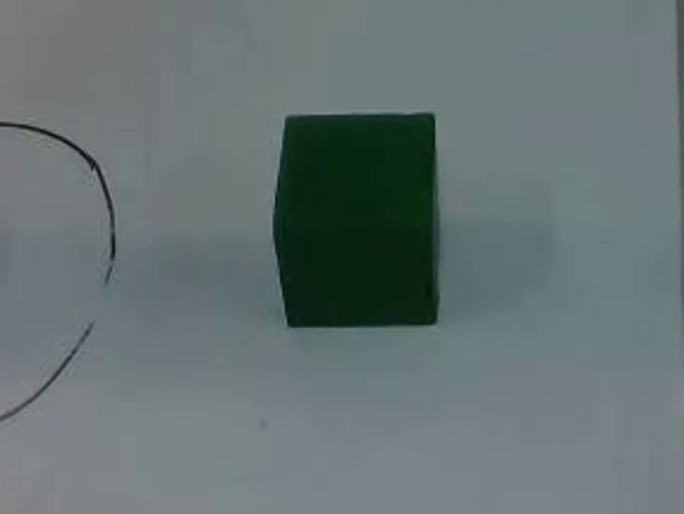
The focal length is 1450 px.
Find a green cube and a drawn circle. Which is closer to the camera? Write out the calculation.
Green cube: at (355, 202), depth: about 43.8 cm
Drawn circle: at (5, 202), depth: about 51.4 cm
Depths: 43.8 < 51.4
Answer: green cube
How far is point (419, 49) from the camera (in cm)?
56.0
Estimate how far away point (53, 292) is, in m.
0.486
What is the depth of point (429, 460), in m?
0.436
